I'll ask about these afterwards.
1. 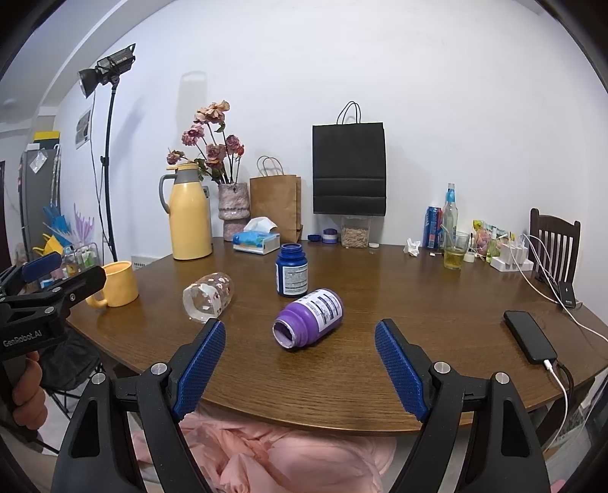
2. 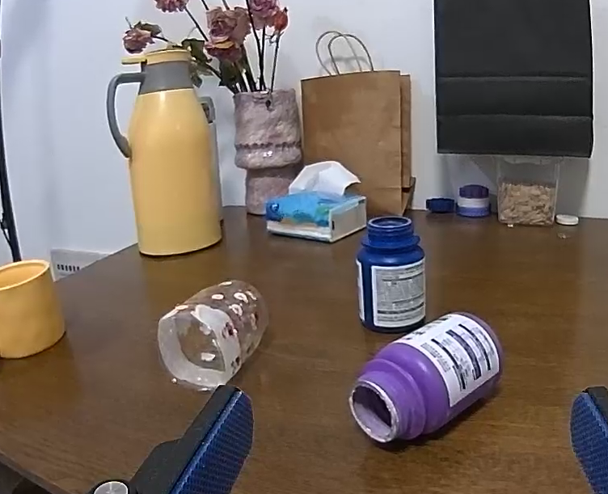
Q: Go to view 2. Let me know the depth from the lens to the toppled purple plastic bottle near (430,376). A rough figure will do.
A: It's about 28 centimeters away.
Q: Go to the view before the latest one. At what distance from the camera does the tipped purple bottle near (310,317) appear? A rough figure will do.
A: The camera is 29 centimeters from the tipped purple bottle near (310,317).
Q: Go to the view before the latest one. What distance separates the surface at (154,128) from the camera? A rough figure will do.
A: Depth: 97 centimeters.
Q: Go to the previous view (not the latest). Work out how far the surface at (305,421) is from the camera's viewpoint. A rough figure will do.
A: Its depth is about 19 centimeters.
